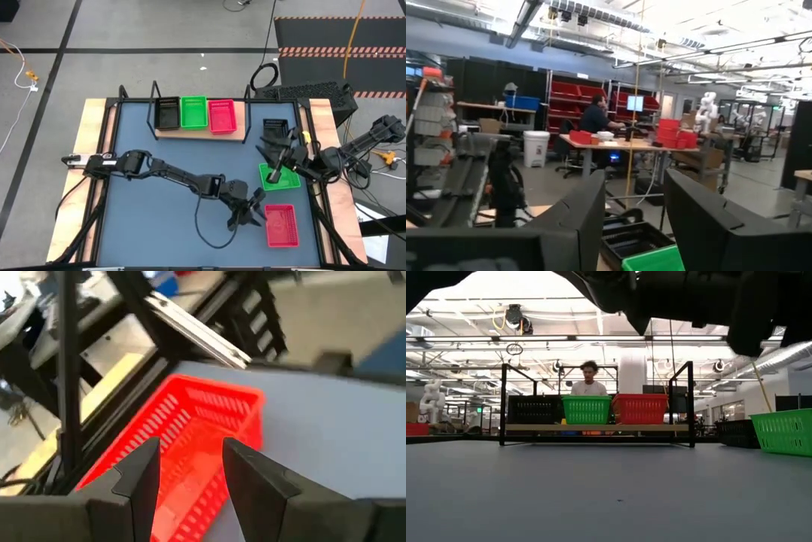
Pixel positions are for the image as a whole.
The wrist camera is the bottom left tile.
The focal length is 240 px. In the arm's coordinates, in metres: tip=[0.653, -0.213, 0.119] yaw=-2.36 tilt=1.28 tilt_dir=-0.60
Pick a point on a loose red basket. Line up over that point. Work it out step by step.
Loose red basket: pixel (189, 433)
Spot straight below the gripper: (268, 539)
Error right in the picture: about -0.049 m
Error up in the picture: about 0.121 m
Picture right, in the arm's axes = (cos(yaw), sin(yaw)) = (cos(-2.36), sin(-2.36)) = (-0.710, -0.704)
Picture up, in the arm's axes = (-sin(yaw), cos(yaw)) = (0.704, -0.710)
Move = error right * picture right + error up * picture up = -0.049 * (-0.710, -0.704) + 0.121 * (0.704, -0.710) = (0.120, -0.051) m
New position = tip + move = (0.653, -0.213) + (0.120, -0.051) = (0.773, -0.264) m
Distance to move = sqrt(0.120^2 + (-0.051)^2) = 0.130 m
Lined up to begin with (within 0.02 m)? 0.130 >= 0.02, so no
